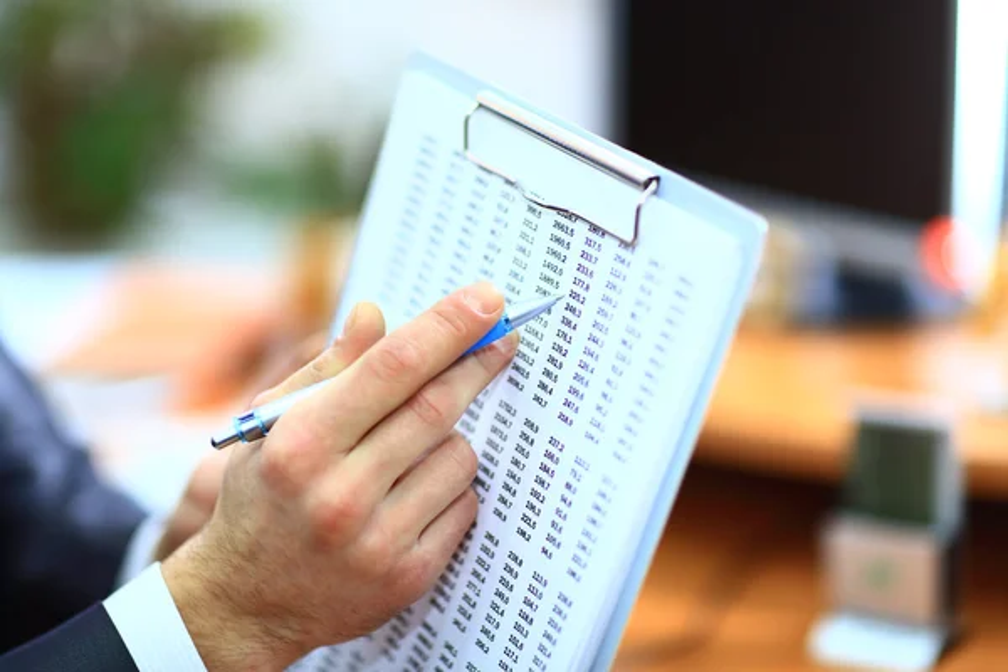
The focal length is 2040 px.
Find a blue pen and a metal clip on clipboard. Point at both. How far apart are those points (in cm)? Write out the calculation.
Blue pen: at (278, 407), depth ≈ 80.3 cm
Metal clip on clipboard: at (568, 148), depth ≈ 81.3 cm
Difference in the image plane ≈ 15.4 cm
Depth difference = 81.3 - 80.3 = 1.0 cm
Straight-line distance = sqrt(difference in the image plane^2 + depth difference^2) = sqrt(15.4^2 + 1.0^2) = 15.4 cm
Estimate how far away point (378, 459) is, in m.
0.786
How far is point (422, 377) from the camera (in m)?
0.790
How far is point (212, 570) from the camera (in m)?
0.816
